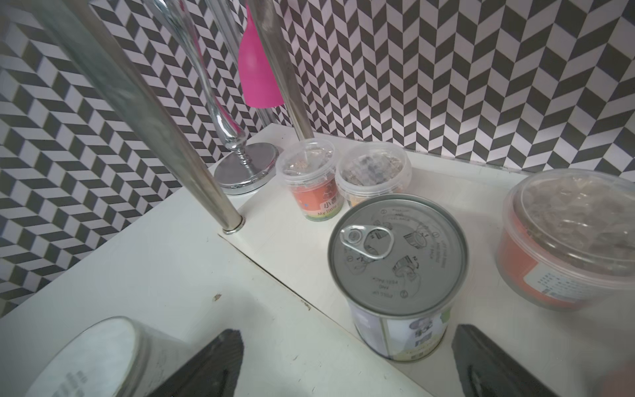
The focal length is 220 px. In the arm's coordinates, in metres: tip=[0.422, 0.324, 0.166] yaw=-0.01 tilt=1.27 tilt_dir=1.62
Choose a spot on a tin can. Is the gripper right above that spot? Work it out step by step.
Tin can: at (396, 254)
Going straight down, the gripper lands at: (370, 395)
Offset right in the image ~ 0.033 m
Offset up in the image ~ 0.040 m
Image right, in the arm's axes = (cos(yaw), sin(yaw)) = (cos(-0.01), sin(-0.01)) = (1.000, -0.010)
Image up, in the arm's axes = (-sin(yaw), cos(yaw)) = (0.010, 1.000)
Move = offset right * image right + offset up * image up = 0.033 * (1.000, -0.010) + 0.040 * (0.010, 1.000) = (0.033, 0.040) m
Goal = tip + move = (0.422, 0.324) + (0.033, 0.040) = (0.455, 0.364) m
Distance to move = sqrt(0.033**2 + 0.040**2) = 0.052 m
Lined up (within 0.02 m)? 0.052 >= 0.02, so no
